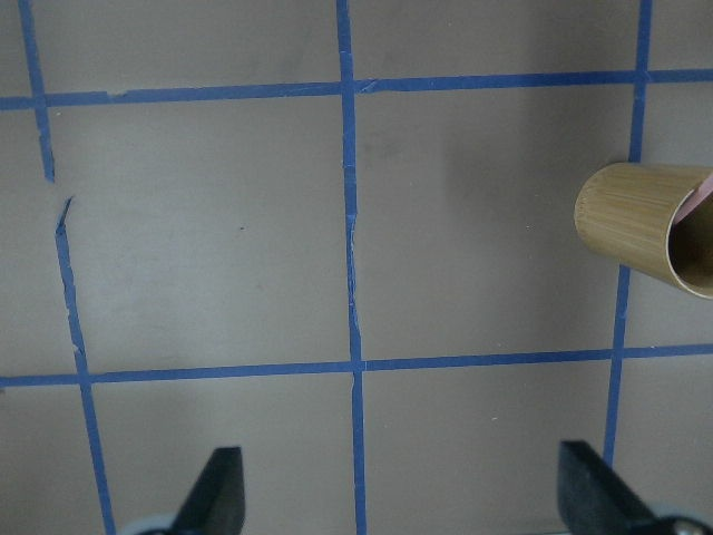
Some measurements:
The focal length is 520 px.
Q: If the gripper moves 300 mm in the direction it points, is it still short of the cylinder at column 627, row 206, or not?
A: no
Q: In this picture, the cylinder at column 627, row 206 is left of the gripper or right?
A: right
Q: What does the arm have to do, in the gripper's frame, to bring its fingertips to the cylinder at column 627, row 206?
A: right: 176 mm; up: 77 mm; forward: 214 mm
